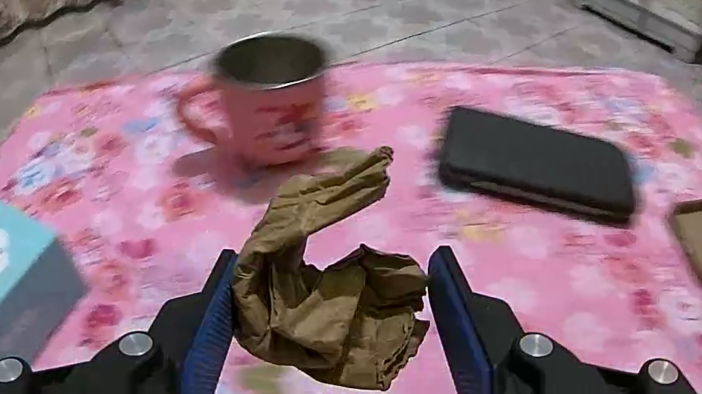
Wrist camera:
Operator: Which side, left or right, should the arm veer to avoid clipping the black case at column 493, row 154?
1: left
2: right
Robot: 1
Operator: Would lifting the black case at column 493, row 154 straight up in the picture leave it on the left side of the image?
1: yes
2: no
Robot: 2
